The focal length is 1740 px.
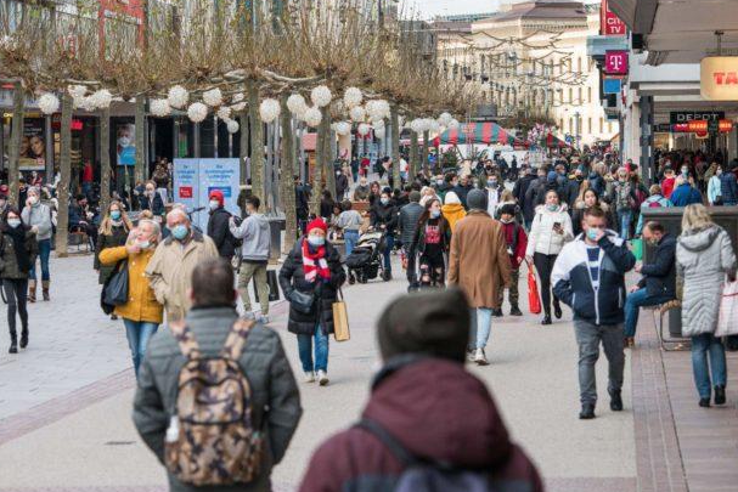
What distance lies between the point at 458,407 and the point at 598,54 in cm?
4601

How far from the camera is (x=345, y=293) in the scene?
86.8 feet

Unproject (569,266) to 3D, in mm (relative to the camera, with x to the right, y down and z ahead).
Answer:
(1493, 154, 12926)

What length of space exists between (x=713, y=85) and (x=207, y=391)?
1553cm

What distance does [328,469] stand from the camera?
3825 mm

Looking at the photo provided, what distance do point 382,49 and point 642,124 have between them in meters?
11.2

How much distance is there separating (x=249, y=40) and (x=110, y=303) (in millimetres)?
24171

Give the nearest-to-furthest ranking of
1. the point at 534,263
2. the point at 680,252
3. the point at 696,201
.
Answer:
the point at 680,252
the point at 534,263
the point at 696,201

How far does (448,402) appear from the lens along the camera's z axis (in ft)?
12.2

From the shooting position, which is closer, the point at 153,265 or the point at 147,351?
the point at 147,351

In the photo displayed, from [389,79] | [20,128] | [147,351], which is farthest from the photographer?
[389,79]

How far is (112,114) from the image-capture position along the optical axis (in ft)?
209

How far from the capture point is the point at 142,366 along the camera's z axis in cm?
607

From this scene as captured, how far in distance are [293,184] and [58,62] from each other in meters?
6.19

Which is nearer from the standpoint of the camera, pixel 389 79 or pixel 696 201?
pixel 696 201

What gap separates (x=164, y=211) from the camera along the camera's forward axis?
37.6 m

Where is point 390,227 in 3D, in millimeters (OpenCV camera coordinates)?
(385, -321, 30530)

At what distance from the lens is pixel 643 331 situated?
19713 millimetres

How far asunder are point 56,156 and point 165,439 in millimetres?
56117

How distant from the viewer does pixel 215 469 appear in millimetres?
5834

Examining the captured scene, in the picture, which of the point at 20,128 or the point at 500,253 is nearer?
the point at 500,253

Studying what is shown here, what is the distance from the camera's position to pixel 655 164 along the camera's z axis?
59441 millimetres

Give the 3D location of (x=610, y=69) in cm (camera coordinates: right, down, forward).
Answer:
(564, -411, 4045)
